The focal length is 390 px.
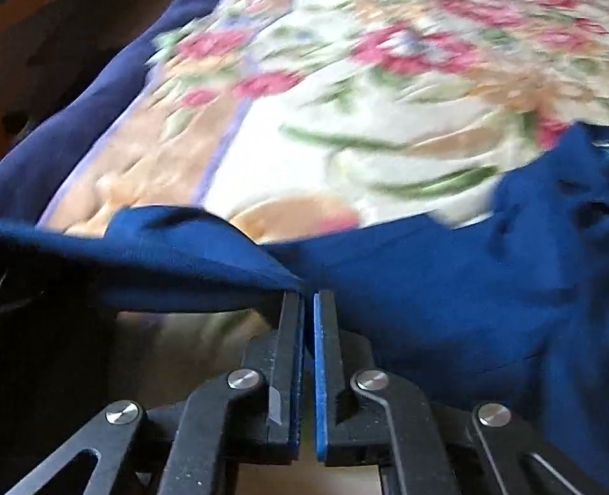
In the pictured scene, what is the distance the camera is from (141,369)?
0.706 feet

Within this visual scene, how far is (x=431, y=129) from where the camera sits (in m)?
0.36

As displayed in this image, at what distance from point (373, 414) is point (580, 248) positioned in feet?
0.71

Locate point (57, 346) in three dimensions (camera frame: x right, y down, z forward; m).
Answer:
(-0.125, 0.054, 0.168)

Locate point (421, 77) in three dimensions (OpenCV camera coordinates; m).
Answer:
(0.144, -0.207, 0.433)

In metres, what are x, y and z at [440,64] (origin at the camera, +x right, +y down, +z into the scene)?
(0.180, -0.237, 0.454)

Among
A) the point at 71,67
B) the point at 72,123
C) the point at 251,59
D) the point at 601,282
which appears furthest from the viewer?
the point at 71,67

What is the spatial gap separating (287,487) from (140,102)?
0.42 metres

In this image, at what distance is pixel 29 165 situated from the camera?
1.076 ft

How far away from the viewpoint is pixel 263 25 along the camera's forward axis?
0.58 meters

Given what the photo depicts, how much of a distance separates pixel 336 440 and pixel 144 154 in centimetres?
34.8

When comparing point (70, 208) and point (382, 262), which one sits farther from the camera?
point (70, 208)

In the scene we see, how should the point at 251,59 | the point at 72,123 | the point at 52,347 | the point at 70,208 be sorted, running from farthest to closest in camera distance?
the point at 251,59 → the point at 72,123 → the point at 70,208 → the point at 52,347

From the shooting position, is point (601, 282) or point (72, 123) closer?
point (601, 282)

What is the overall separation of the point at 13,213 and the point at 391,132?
1.219 feet

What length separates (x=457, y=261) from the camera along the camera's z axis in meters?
0.23

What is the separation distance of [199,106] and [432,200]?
270mm

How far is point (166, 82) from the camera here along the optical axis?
444 millimetres

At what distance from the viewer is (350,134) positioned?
1.171 ft

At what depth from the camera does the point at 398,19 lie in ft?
1.87

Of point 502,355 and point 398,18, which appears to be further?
point 398,18

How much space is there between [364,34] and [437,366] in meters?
0.51

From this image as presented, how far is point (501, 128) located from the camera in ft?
1.18
